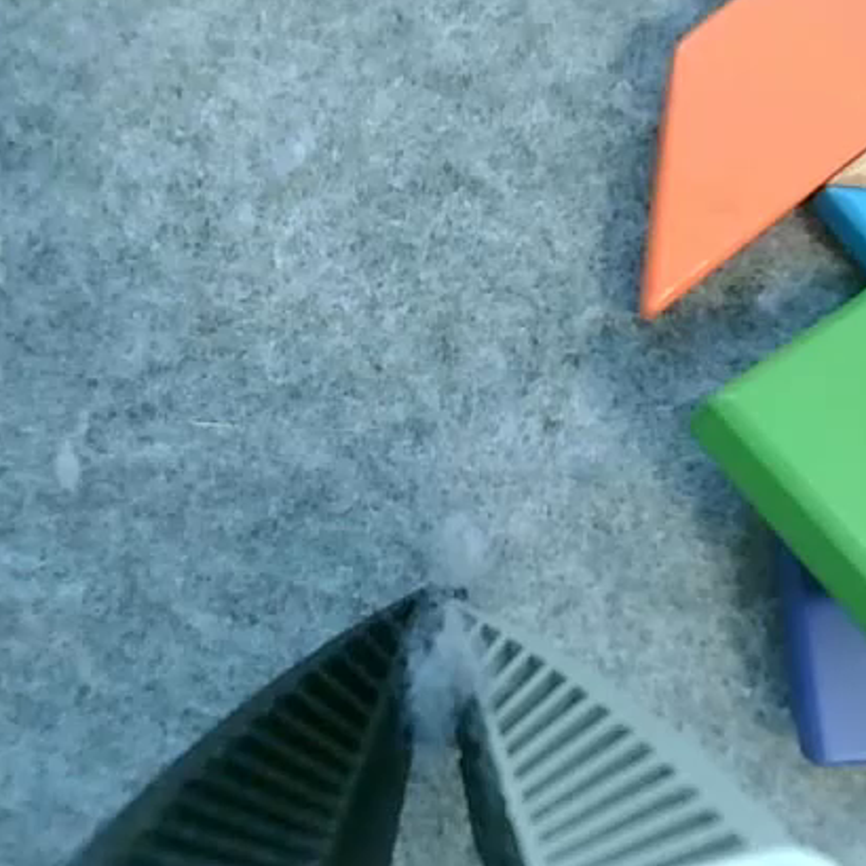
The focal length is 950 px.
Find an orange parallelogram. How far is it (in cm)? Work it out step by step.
Location: (822, 55)
Edge pixels: (711, 18), (834, 171)
Apparent size = √((834 - 711)² + (171 - 18)²) = 196 px
True size ≈ 2.5 cm
Distance = focal length · true size / apparent size = 950 · 2.5 / 196 = 12.1 cm
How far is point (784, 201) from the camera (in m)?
0.120
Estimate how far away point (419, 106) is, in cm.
13.2
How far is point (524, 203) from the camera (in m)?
0.131
